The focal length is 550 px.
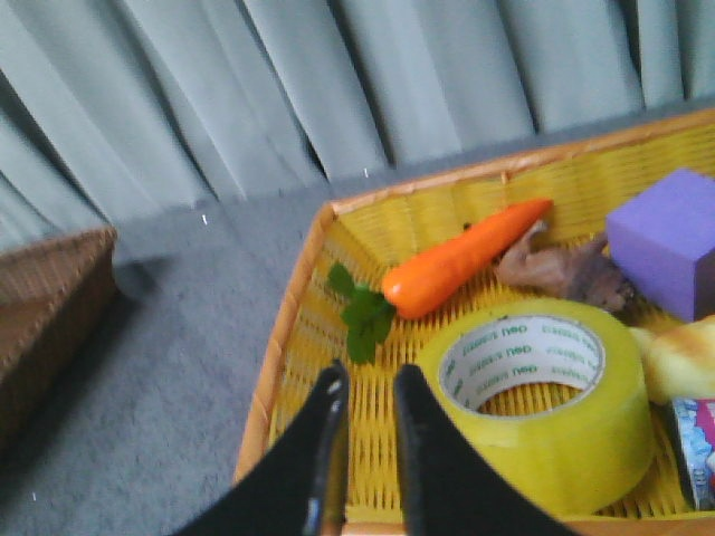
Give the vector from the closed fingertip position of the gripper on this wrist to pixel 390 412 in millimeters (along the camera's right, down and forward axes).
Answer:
(4, -6, -27)

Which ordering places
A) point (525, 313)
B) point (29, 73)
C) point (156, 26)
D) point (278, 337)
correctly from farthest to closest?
point (29, 73) > point (156, 26) > point (278, 337) > point (525, 313)

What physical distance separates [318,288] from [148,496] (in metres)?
0.179

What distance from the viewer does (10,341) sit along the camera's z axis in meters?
0.581

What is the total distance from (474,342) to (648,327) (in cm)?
10.7

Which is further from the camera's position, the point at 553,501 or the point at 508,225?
the point at 508,225

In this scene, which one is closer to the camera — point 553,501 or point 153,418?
point 553,501

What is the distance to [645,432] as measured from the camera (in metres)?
0.245

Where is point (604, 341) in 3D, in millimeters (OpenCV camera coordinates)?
(117, 41, 265)

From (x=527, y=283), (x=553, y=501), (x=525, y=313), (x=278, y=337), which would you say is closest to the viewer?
(x=553, y=501)

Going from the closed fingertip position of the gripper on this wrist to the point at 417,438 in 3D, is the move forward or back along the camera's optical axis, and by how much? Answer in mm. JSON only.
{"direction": "back", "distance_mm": 35}

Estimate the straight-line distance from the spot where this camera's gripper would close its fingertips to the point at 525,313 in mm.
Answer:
213

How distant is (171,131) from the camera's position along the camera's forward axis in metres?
0.663

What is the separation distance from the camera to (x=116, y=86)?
2.056ft

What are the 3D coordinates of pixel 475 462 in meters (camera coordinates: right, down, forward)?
(0.016, 0.029, 0.076)

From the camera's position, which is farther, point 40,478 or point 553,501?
point 40,478

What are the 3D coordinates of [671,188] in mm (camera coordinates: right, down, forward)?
(185, -41, 330)

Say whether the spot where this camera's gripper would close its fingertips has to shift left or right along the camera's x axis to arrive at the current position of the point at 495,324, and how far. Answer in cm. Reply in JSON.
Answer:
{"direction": "right", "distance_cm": 7.6}

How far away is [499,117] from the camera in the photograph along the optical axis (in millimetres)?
576

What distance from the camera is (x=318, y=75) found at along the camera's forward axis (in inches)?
22.46

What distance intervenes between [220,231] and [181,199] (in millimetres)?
116

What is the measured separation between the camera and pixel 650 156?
382 mm

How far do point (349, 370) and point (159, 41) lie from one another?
404 mm

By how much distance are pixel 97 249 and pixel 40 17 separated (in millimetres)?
261

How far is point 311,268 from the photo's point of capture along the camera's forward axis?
40.2 centimetres

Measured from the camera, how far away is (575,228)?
410 mm
